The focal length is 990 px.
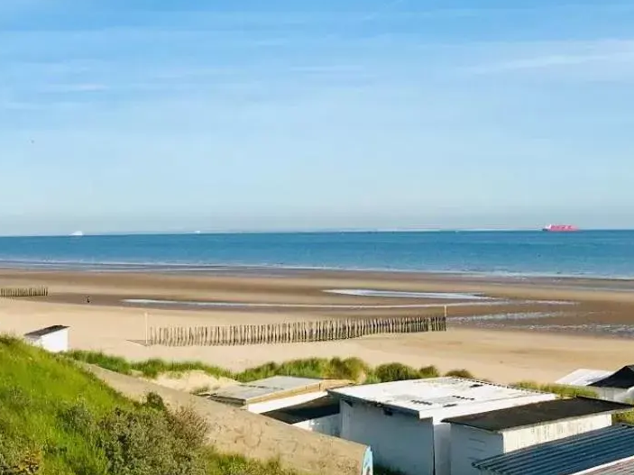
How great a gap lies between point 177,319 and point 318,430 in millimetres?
40881

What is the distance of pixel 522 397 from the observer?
23747 millimetres

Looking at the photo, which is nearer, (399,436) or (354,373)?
(399,436)

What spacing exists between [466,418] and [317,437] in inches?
132

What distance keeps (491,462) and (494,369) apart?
2313cm

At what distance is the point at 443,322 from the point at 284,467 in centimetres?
4047

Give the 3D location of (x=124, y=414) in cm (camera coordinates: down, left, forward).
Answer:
(303, 331, 1734)

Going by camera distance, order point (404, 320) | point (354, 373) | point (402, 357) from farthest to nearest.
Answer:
1. point (404, 320)
2. point (402, 357)
3. point (354, 373)

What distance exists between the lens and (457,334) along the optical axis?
181 feet

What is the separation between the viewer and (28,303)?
76054 millimetres

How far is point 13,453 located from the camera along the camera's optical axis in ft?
45.1

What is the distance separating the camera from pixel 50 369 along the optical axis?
19993 millimetres

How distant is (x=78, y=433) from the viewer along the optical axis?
1619cm

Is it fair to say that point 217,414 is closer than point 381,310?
Yes

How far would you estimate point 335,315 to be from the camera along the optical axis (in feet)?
220

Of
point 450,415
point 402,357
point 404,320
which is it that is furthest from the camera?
point 404,320

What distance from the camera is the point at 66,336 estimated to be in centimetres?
4169

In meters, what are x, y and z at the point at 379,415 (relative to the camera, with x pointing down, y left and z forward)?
(4.08, -1.43, 23.00)

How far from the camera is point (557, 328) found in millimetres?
58236

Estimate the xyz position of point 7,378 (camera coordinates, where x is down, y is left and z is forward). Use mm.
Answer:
(2529, 5576, 18207)

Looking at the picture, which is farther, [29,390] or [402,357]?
[402,357]

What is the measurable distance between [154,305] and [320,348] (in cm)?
3181

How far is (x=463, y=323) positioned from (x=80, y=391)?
43.7m
